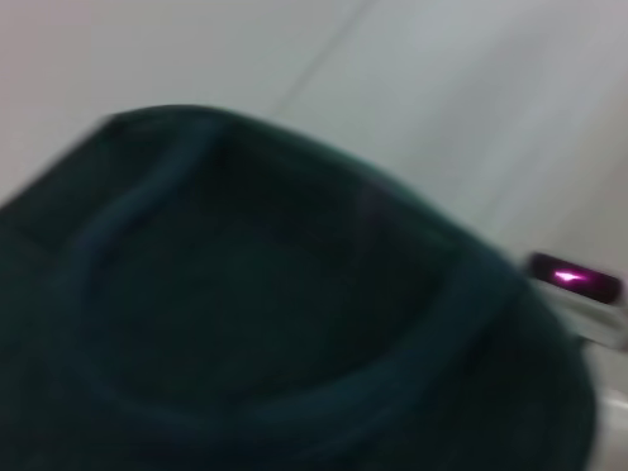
the point at (296, 71) depth value:
25.7 in
the point at (461, 156) range from camera:
38.4 in
the point at (521, 24) z-depth:
34.9 in
the point at (415, 29) observed depth:
29.3 in
distance from the point at (461, 156) to the point at (574, 238):
25.5 in
spatial distance the point at (79, 103) to the point at (296, 71):
8.0 in
